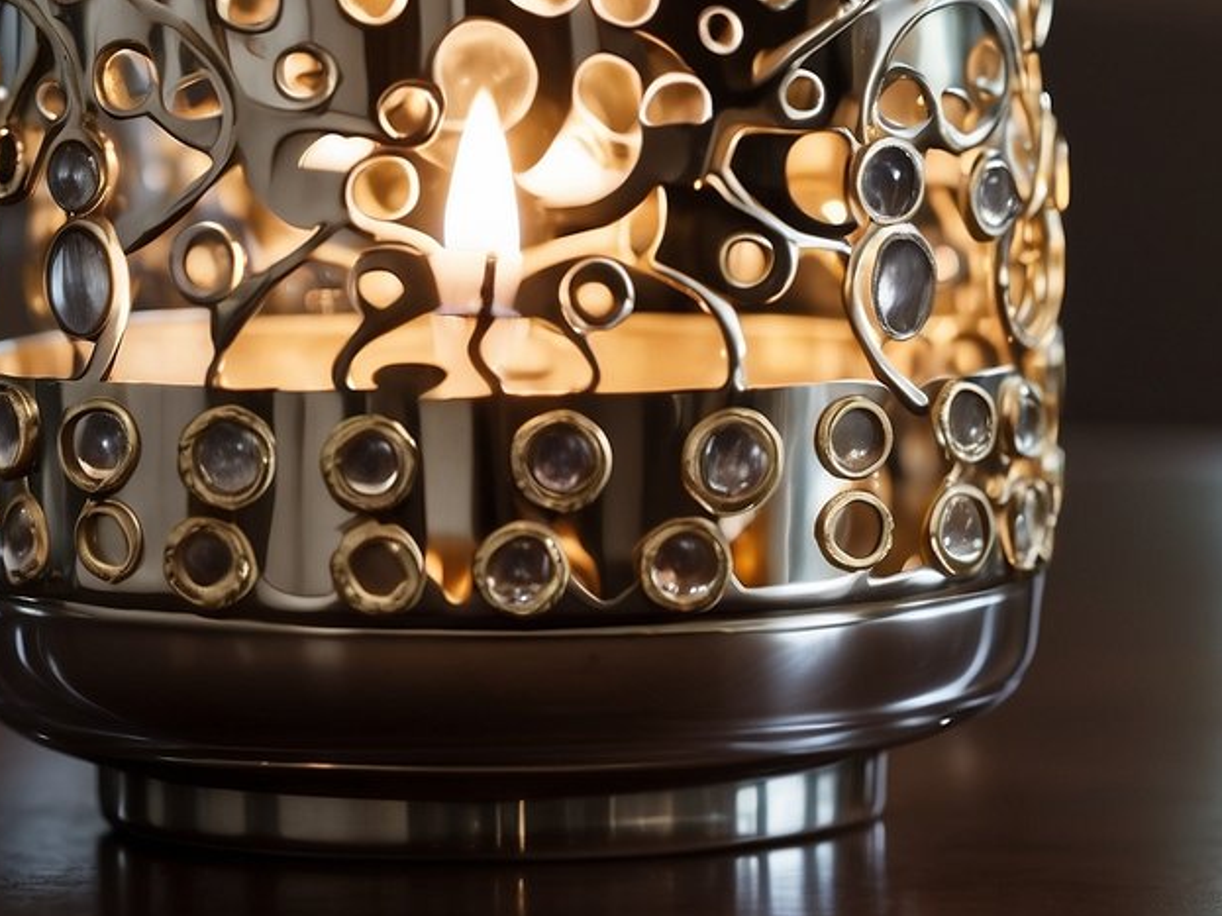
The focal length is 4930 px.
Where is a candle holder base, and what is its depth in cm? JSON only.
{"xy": [493, 816], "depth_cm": 53.5}
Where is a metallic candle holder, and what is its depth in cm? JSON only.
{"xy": [497, 334], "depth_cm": 54.1}
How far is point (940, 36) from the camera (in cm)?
54.4
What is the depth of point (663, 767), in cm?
52.5
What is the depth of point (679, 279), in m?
0.521
